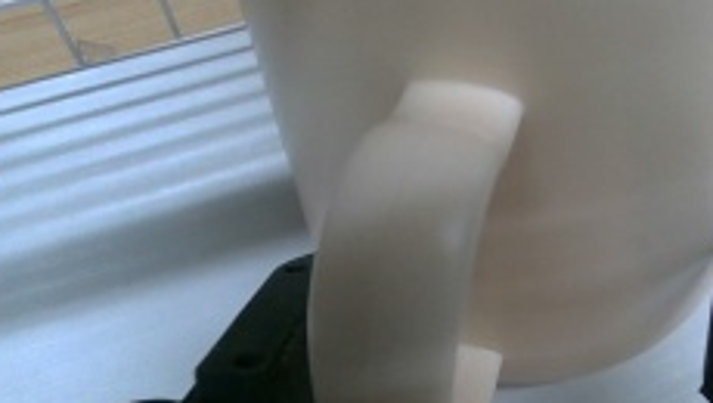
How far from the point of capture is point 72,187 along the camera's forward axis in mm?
166

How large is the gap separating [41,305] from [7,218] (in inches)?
1.04

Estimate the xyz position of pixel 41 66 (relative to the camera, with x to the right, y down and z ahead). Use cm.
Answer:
(-9.0, -3.8, 21.7)

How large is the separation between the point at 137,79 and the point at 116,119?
0.014 meters

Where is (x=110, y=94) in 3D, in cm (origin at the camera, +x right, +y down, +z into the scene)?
(-6.0, -2.6, 18.3)

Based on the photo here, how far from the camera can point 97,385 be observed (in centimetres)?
13.5

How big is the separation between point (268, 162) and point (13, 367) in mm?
66

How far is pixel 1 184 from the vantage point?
0.169 meters

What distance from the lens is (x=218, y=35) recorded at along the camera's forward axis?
0.628ft

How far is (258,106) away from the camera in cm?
17.4

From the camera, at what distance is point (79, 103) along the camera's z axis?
182 millimetres

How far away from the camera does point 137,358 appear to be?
13.7 centimetres

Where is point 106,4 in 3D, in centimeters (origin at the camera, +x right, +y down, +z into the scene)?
(-7.6, -6.0, 23.0)

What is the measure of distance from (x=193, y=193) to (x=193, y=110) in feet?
0.086

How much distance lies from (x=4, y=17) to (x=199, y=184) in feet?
0.374

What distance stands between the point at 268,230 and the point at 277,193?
1.0 centimetres

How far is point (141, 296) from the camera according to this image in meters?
0.146

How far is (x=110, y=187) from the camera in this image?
164 millimetres
